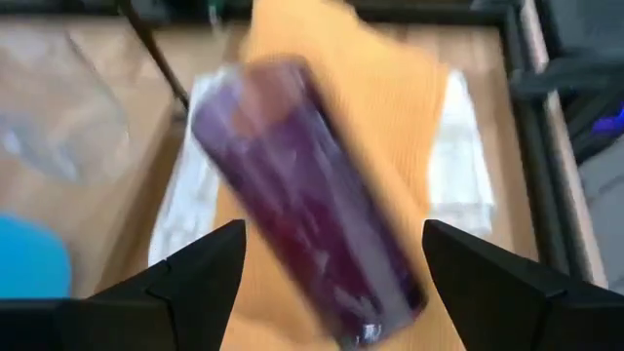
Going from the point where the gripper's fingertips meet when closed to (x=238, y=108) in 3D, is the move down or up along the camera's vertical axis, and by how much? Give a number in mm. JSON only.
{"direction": "up", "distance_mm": 58}

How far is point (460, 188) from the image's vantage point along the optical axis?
22.8cm

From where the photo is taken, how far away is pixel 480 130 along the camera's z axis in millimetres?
278

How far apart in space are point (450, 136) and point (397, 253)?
126 mm

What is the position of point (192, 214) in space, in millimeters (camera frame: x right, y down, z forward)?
(-88, 29, 241)

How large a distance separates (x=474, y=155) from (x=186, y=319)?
9.40 inches

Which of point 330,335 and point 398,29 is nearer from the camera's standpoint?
point 330,335

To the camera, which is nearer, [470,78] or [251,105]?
[251,105]

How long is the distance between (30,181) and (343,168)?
0.249 m

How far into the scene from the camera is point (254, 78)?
0.183 m

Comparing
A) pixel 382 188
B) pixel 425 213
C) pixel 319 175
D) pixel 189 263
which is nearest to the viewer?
pixel 189 263

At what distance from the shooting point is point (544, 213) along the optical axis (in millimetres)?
232

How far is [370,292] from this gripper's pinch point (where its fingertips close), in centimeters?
7.2

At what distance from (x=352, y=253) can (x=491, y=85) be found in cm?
24.1

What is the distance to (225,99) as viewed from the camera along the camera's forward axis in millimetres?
183

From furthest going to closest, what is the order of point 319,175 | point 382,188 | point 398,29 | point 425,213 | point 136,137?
1. point 398,29
2. point 136,137
3. point 425,213
4. point 382,188
5. point 319,175

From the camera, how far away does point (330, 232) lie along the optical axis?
0.561ft

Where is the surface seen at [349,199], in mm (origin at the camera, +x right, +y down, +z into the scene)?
(23, 12, 174)

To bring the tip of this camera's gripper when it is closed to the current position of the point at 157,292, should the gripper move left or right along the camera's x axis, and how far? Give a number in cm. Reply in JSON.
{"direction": "left", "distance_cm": 3.9}

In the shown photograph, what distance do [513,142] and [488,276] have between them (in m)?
0.244

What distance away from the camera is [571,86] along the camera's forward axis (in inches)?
10.53

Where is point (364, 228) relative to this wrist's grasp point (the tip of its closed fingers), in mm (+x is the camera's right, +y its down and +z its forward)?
(20, 9, 62)

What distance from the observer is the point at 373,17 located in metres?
0.349

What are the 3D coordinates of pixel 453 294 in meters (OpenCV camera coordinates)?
(0.041, 0.033, 0.089)

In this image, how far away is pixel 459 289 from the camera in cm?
8.6

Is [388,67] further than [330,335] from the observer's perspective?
Yes

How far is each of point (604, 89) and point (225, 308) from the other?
1.125ft
